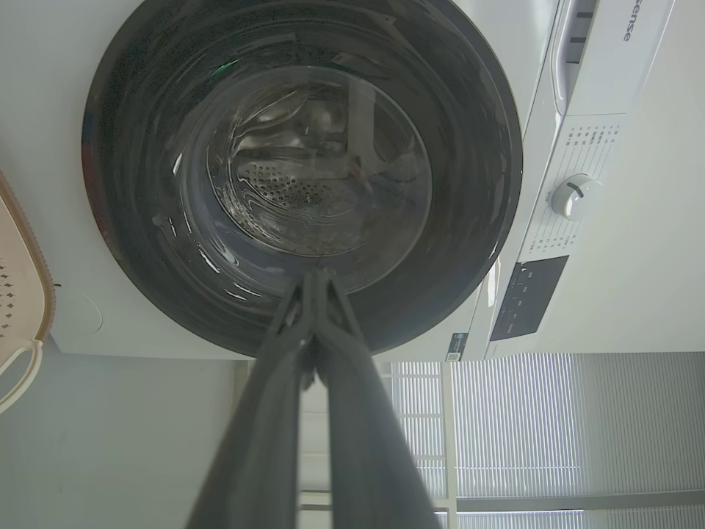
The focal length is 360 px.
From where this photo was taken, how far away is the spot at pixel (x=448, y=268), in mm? approximately 469 mm
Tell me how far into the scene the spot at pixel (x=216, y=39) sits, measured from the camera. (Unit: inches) approximately 12.9 in
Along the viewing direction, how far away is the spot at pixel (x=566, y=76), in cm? approximately 38.3 cm
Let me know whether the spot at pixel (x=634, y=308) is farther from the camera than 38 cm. yes
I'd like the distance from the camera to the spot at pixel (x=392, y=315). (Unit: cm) approximately 50.9 cm
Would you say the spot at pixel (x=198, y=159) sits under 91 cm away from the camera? yes
